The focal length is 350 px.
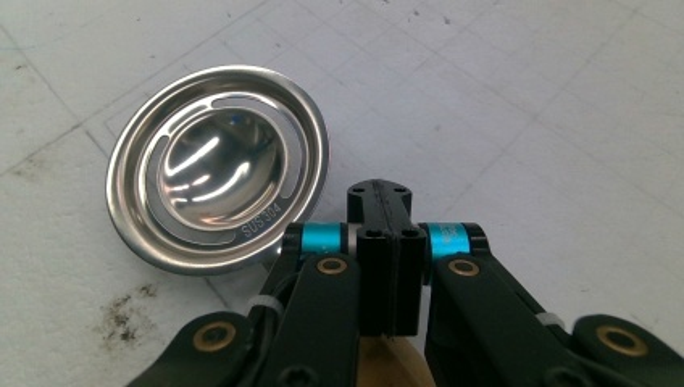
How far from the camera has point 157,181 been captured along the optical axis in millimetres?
115

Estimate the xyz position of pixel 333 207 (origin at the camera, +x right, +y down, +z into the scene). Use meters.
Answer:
(-0.003, 0.005, 0.118)

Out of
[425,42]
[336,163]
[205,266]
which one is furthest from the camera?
[425,42]

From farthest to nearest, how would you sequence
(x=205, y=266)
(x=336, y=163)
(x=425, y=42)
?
(x=425, y=42), (x=336, y=163), (x=205, y=266)

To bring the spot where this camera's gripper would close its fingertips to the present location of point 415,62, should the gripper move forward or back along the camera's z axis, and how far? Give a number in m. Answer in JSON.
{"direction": "forward", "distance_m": 0.031}

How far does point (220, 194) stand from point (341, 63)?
0.073 m

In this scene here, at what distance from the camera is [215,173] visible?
120mm

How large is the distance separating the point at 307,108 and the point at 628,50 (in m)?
0.135

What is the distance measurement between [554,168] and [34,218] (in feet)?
0.599

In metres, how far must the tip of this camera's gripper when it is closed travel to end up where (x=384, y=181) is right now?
0.019

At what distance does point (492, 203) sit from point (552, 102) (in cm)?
5.2

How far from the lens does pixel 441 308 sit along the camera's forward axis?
0.214 ft

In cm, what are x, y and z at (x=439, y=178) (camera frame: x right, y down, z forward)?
(3.4, -0.5, 12.2)

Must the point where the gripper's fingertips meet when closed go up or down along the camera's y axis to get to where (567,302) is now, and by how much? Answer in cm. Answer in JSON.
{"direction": "down", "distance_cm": 2.5}

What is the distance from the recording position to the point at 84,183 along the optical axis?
12.6 cm

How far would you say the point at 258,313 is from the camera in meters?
0.062

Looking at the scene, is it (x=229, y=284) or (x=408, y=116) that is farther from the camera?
(x=408, y=116)

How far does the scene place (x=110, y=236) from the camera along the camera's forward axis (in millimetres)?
117

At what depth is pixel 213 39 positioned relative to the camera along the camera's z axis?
0.505 ft

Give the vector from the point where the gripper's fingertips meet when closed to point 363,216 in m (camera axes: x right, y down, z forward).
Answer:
(-0.005, -0.002, -0.031)

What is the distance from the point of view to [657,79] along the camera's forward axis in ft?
0.448

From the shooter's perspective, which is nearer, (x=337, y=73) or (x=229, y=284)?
(x=229, y=284)

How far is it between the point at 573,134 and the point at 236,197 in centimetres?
12.3

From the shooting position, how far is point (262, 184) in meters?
0.120

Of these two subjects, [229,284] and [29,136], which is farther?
[29,136]

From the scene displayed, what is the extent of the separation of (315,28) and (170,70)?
0.065 m

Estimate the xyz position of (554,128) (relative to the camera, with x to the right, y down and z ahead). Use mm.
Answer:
(79, -24, 129)
